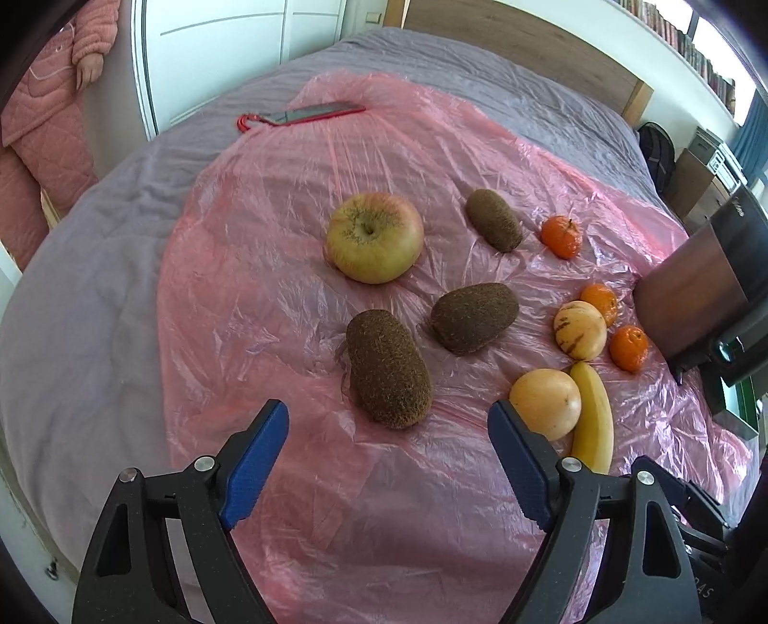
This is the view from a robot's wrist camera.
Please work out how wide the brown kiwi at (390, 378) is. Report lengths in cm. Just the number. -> 4.0
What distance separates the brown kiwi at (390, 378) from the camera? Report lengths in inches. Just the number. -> 5.8
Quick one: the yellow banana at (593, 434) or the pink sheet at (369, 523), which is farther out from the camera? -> yellow banana
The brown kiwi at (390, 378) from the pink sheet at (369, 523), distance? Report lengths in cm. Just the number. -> 7.4
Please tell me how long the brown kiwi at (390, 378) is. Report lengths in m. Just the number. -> 0.069
